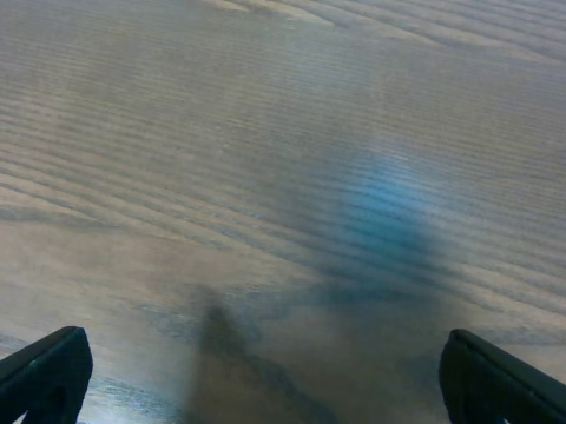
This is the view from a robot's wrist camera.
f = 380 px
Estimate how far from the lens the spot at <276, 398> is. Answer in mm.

approx. 162 mm

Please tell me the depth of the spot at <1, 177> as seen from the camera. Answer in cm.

approx. 20.0 cm

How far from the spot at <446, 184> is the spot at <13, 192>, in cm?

approx. 23.5 cm

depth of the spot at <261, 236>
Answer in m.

approx. 0.194 m

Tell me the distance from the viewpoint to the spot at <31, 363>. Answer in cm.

approx. 7.0 cm

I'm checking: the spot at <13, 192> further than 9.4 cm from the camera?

yes

